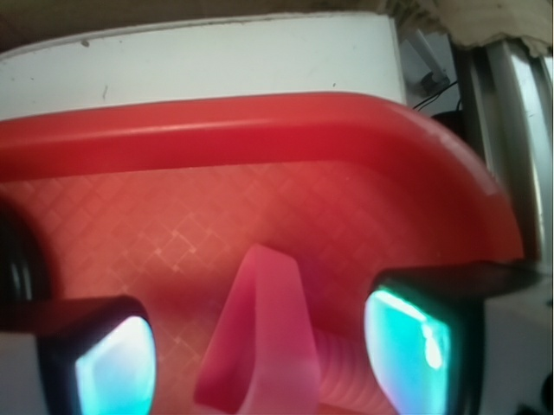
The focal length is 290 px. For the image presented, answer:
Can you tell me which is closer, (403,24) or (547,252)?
(547,252)

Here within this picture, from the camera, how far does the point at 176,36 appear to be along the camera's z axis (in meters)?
0.110

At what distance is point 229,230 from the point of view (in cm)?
9.8

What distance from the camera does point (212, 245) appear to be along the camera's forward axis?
0.097m

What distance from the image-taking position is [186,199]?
9.9 centimetres

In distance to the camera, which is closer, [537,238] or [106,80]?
[537,238]

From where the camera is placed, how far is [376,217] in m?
0.097

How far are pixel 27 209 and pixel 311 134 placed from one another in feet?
0.346

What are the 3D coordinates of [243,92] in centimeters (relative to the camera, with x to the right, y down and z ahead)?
(-0.7, -4.4, 10.5)

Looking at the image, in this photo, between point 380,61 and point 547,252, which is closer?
point 547,252

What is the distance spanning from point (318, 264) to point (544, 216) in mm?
74

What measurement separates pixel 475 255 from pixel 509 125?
4.4 centimetres

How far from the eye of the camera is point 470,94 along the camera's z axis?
9.5 centimetres

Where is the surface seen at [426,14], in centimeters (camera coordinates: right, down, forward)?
(6.0, -7.3, 9.7)

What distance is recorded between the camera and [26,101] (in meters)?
0.108

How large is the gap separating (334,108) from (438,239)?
56 mm

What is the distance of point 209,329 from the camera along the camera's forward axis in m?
0.093
